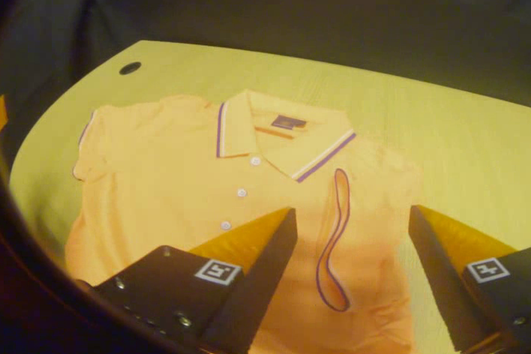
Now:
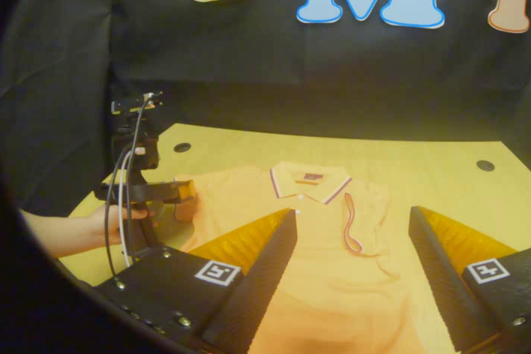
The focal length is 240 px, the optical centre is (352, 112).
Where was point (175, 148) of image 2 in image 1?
[121, 70]
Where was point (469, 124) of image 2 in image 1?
[530, 82]
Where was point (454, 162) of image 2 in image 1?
[507, 131]
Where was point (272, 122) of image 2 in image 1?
[253, 37]
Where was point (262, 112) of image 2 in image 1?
[240, 21]
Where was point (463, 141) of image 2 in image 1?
[516, 104]
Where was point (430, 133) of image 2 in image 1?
[480, 82]
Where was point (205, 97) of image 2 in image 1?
[173, 4]
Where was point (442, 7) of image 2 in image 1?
out of view
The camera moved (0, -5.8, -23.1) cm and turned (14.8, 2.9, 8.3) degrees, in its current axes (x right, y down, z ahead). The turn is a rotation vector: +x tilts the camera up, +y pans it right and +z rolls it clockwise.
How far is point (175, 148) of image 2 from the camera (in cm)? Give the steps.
Same point in image 1: (121, 70)
Lens distortion: too large to triangulate
Depth ≈ 54.0 cm
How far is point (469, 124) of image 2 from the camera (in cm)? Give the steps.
Same point in image 1: (530, 82)
Lens distortion: too large to triangulate
Depth ≈ 67.5 cm
